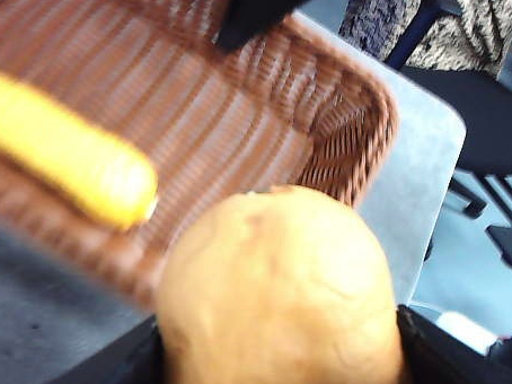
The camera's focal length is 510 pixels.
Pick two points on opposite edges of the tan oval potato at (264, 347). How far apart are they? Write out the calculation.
Physical size ≈ 4.8 cm
Endpoints: (168, 361), (398, 330)
Size in pixels = sqrt((398 - 168)^2 + (361 - 330)^2) = 232 px
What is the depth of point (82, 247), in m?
0.28
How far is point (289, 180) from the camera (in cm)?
41.0
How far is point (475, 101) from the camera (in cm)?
145.3
